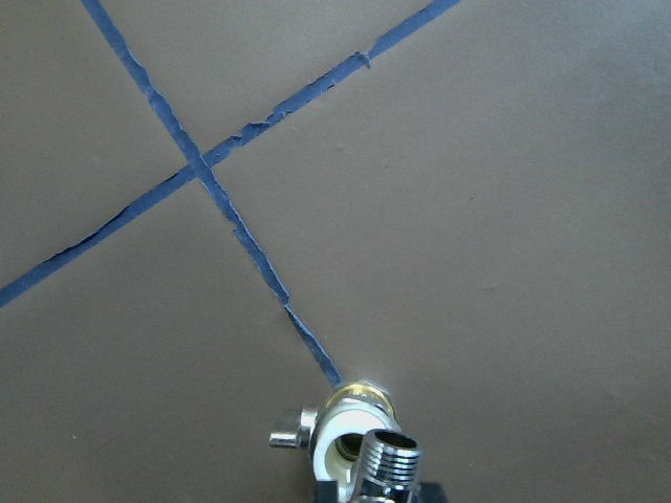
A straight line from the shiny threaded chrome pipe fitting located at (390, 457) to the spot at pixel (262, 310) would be 0.171 m long.
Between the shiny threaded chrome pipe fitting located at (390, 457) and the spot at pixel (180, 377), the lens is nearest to the shiny threaded chrome pipe fitting located at (390, 457).
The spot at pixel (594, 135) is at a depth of 0.300 m.
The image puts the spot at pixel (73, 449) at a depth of 0.297 m.
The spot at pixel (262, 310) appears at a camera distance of 0.300 m.
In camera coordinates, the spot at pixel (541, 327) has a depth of 0.290 m.
